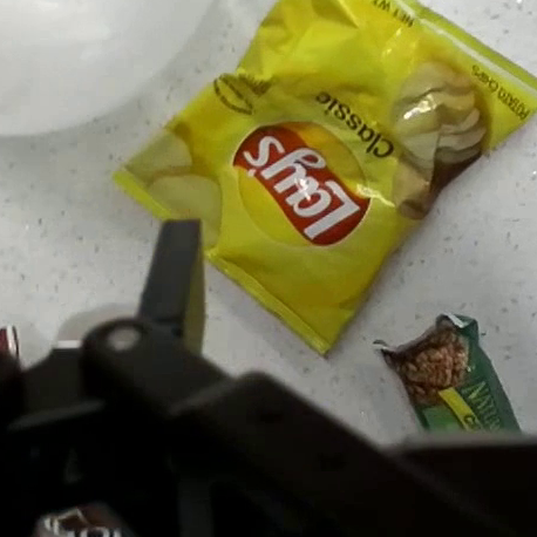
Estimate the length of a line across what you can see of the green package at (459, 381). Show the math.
Physical size ≈ 4.3 cm
Opposite edges: (409, 403), (492, 367)
Size in pixels = sqrt((492 - 409)^2 + (403 - 367)^2) = 90 px
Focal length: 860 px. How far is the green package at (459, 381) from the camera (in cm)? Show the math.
Distance from the camera = focal length * physical size / size in pixels = 860 * 4.3 / 90 = 41.1 cm
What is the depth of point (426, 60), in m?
0.370
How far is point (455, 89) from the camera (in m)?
0.372
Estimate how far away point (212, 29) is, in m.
0.408
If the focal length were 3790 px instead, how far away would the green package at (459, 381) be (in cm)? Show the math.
Distance from the camera = focal length * physical size / size in pixels = 3790 * 4.3 / 90 = 181.1 cm
